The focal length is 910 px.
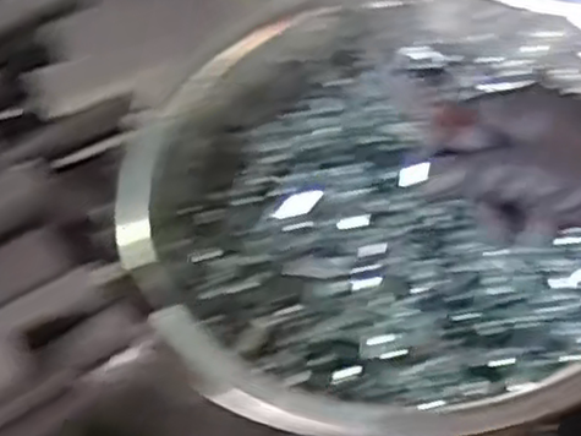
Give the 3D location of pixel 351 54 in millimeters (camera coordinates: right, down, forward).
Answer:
(48, -128, 715)

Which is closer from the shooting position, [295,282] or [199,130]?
[295,282]

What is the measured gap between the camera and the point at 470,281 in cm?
58.5

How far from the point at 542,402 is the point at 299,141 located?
0.289 meters

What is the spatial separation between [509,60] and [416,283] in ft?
0.730

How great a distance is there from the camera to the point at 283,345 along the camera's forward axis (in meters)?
0.570

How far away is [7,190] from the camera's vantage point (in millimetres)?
484

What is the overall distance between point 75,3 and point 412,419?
0.362 metres

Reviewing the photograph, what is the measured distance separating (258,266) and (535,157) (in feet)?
0.757

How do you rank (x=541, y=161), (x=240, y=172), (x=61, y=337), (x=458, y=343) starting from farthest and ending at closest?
(x=240, y=172), (x=458, y=343), (x=61, y=337), (x=541, y=161)

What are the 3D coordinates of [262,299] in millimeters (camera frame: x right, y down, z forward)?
(-18, 52, 583)

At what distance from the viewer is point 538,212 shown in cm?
42.1

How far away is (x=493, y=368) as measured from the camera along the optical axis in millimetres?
548

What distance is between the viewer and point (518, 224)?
0.429 meters

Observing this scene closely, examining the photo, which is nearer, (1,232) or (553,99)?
(553,99)

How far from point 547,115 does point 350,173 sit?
0.234 meters

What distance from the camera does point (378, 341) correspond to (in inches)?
22.30

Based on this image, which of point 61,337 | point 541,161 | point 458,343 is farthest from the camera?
point 458,343

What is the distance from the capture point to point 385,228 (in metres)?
0.605

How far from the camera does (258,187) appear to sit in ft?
2.192

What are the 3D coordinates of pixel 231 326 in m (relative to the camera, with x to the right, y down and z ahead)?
(-0.037, 0.070, 0.586)

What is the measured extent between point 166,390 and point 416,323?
0.181 metres

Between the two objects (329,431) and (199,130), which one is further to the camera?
(199,130)
